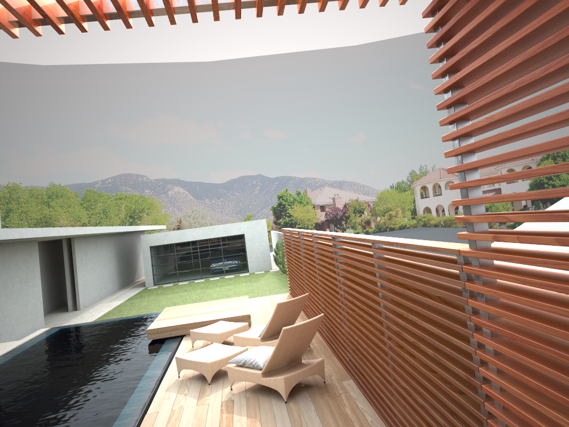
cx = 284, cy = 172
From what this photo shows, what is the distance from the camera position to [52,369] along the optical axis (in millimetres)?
8301

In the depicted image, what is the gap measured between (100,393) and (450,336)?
5532 mm

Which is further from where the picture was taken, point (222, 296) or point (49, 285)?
point (49, 285)

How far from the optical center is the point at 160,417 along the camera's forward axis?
5461 mm

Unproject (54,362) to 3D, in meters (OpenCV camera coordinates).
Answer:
(-4.11, 3.40, 8.77)

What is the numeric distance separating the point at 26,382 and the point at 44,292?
14.0 metres

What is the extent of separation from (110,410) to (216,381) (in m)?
1.34

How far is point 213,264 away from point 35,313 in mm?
11664

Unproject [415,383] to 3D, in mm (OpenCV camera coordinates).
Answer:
(947, 1531, 3554)

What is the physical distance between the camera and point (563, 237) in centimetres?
173

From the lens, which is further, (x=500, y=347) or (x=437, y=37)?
(x=437, y=37)

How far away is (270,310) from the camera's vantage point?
1104 centimetres

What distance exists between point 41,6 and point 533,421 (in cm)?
277

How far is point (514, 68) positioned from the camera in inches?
75.2

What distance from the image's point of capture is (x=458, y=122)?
2505mm

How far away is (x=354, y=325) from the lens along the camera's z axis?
557 centimetres

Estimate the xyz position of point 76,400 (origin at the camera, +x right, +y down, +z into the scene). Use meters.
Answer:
(-2.75, 3.01, 6.50)

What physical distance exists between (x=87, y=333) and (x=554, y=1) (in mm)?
11694

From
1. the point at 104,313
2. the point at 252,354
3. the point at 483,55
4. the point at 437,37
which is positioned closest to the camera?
the point at 483,55

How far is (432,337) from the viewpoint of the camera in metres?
3.15

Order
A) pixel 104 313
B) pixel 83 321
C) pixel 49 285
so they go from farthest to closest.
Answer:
pixel 49 285, pixel 104 313, pixel 83 321

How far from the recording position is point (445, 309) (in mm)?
2835
